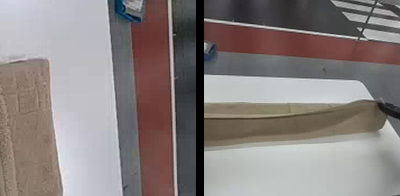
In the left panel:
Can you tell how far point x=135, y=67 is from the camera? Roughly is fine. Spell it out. Two hundred twenty-two centimetres.
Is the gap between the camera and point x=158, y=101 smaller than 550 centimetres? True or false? True.
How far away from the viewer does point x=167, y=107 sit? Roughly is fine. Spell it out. Two hundred eighty-nine centimetres.
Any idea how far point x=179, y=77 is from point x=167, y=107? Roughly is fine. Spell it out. Fifty-one centimetres.
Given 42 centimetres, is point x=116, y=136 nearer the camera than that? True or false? False.
